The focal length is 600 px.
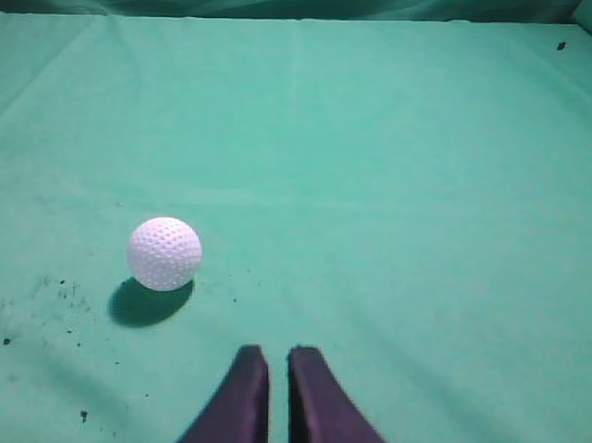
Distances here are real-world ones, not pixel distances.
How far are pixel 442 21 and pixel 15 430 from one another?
57.2 cm

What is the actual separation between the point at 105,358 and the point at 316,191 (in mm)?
177

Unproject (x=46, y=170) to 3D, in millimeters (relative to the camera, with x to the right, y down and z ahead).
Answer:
(-179, -36, 425)

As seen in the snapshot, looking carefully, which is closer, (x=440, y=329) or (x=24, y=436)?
(x=24, y=436)

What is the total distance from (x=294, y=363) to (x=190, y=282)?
236mm

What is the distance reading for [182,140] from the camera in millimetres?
457

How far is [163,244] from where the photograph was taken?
0.308 m

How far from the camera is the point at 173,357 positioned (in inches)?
11.54

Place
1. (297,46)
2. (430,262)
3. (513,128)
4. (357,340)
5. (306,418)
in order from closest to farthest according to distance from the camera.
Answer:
(306,418) → (357,340) → (430,262) → (513,128) → (297,46)

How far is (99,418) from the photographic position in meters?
0.267

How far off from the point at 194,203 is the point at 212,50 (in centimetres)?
25.8

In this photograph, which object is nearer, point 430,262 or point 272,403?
point 272,403

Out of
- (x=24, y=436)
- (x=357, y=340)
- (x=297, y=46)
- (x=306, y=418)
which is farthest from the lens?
(x=297, y=46)

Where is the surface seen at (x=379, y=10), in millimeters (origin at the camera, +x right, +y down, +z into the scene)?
(91, -232, 660)

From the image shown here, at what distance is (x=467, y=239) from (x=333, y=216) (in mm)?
82

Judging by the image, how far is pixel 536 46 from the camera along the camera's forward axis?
587mm

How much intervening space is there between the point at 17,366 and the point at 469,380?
0.216 meters

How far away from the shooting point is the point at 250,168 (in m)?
0.426

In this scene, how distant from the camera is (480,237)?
1.188ft

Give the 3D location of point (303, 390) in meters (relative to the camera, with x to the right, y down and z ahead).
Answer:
(0.001, 0.027, 0.096)

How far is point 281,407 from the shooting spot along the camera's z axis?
0.272m

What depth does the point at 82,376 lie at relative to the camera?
28.4 cm

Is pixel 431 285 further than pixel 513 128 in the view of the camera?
No
